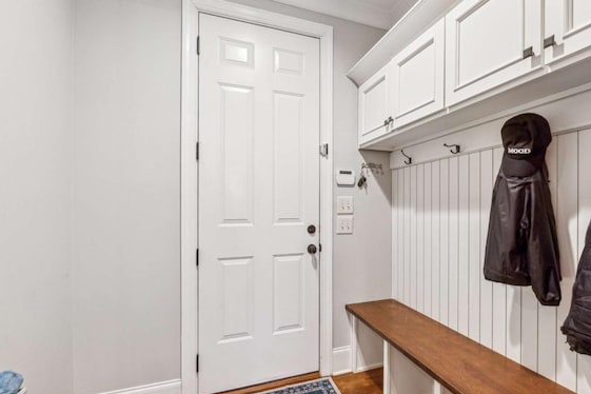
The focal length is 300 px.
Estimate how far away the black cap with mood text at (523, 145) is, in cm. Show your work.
Endpoints: (525, 113), (525, 177)
True size ≈ 26.6 cm
Size in the image = 177 - 113 = 64 px
Distance from the camera = focal length * true size / size in the image = 300 * 26.6 / 64 = 124.7 cm
